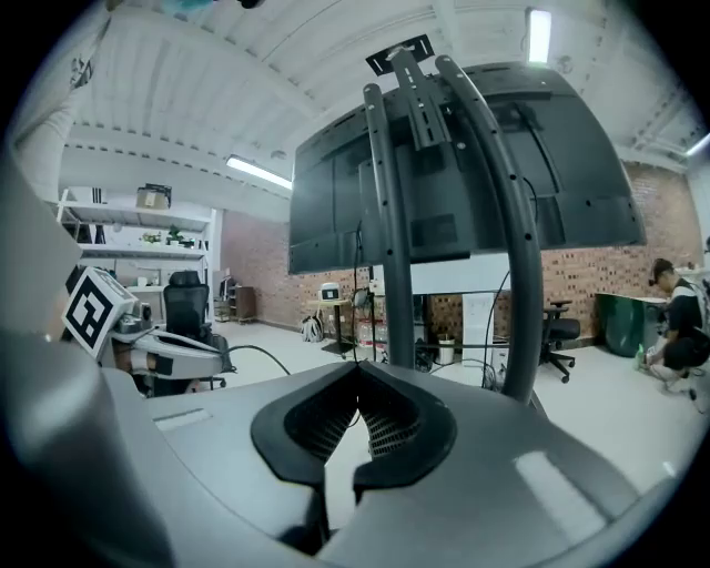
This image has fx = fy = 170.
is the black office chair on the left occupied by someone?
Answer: no, nobody is sitting in that chair.
closer to camera: the spot at pixel 472,341 or the spot at pixel 455,271?
Answer: the spot at pixel 455,271
How far away from the viewer does the stand at 394,244 sit?
Answer: approximately 0.27 m
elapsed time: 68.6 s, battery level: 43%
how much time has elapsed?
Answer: 68.6 seconds
Give the 3D distance separating the stand at 394,244 and the spot at pixel 274,271.
Answer: approximately 4.04 m
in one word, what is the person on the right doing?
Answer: crouching
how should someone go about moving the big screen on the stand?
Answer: push it slowly by the stand's upright poles and keep the hanging cables clear.
